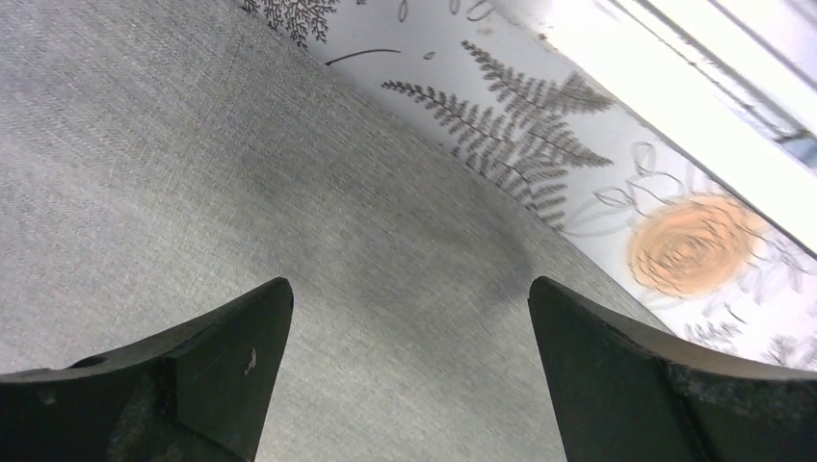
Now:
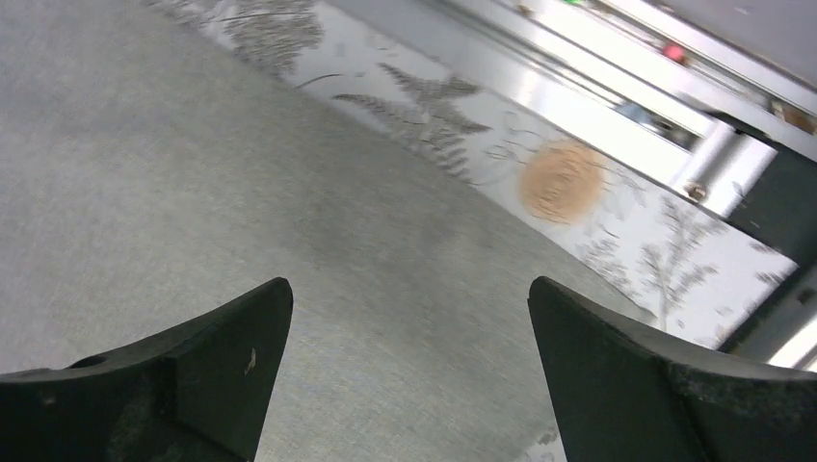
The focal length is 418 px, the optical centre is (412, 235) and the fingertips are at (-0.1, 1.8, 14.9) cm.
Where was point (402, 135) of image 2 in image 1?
[476, 153]
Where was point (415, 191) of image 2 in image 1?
[482, 231]
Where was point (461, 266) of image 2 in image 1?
[526, 329]
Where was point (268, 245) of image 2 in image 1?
[267, 270]
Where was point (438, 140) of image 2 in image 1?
[529, 168]
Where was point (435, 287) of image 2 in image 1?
[486, 347]
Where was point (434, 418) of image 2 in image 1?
out of view
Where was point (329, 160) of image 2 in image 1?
[365, 174]
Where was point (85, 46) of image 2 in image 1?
out of view
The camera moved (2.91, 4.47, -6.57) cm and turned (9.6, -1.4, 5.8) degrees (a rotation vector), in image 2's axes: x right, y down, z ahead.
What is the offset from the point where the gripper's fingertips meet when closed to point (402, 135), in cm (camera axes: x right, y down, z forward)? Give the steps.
Same point in image 1: (476, 153)
Lens distortion: small
Corrected for the turn = (476, 153) rotated by (-9.6, 1.4, -5.8) degrees = (480, 217)
Shift in y = 217 - 135 = 82 px
Pixels from centre = 217 - 235 = -18 px
Depth = (focal length · move down - pixels from centre · move ahead) / shift = (418 · 4.47 - (-18) · (-6.57)) / 82 = (1868.46 - 118.26) / 82 = 1750.2 / 82 = 21.3 cm
Right of the camera = (x - centre x) · depth / focal length = (402 - 412) · 21.3 / 418 = -0.5 cm
Down from the camera = (y - centre y) · depth / focal length = (135 - 235) · 21.3 / 418 = -5.1 cm
From the fingertips = (right, down, depth) - fingertips = (-0.5, -5.1, 21.3) - (-0.1, 1.8, 14.9) = (-0.4, -6.9, 6.4) cm
Between the fingers? no
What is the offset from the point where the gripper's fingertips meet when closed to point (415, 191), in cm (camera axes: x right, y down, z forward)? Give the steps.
Same point in image 1: (482, 231)
Lens distortion: small
Corrected for the turn = (482, 231) rotated by (-9.6, 1.4, -5.8) degrees = (496, 294)
Shift in y = 294 - 191 = 103 px
Pixels from centre = 294 - 235 = 59 px
Depth = (focal length · move down - pixels from centre · move ahead) / shift = (418 · 4.47 - 59 · (-6.57)) / 103 = (1868.46 - (-387.63)) / 103 = 2256.09 / 103 = 21.9 cm
Right of the camera = (x - centre x) · depth / focal length = (415 - 412) · 21.9 / 418 = 0.2 cm
Down from the camera = (y - centre y) · depth / focal length = (191 - 235) · 21.9 / 418 = -2.3 cm
From the fingertips = (right, down, depth) - fingertips = (0.2, -2.3, 21.9) - (-0.1, 1.8, 14.9) = (0.3, -4.1, 7.0) cm
Between the fingers? no
